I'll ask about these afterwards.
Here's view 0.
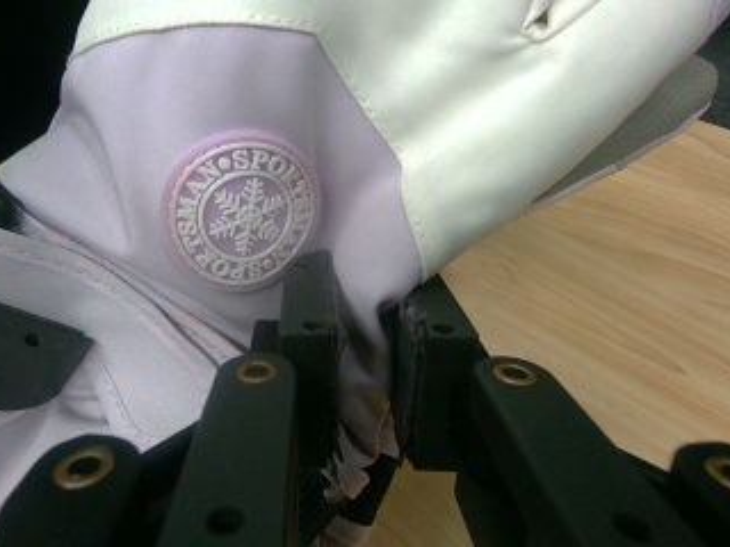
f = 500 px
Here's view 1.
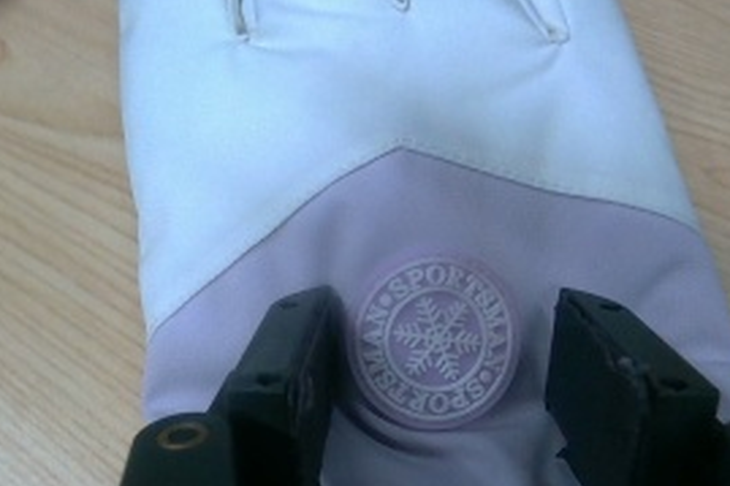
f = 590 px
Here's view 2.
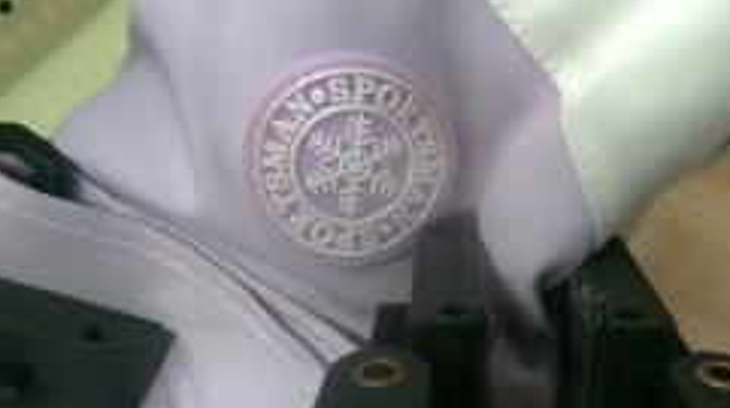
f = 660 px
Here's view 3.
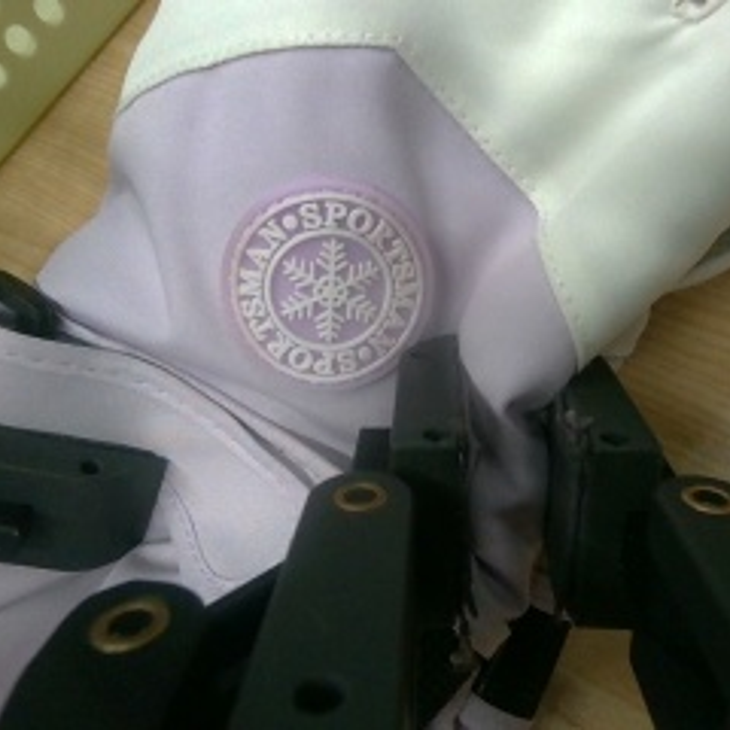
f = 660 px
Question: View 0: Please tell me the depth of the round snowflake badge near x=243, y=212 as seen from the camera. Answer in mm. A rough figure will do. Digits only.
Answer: 89

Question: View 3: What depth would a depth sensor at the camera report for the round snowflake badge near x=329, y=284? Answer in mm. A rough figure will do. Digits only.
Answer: 89

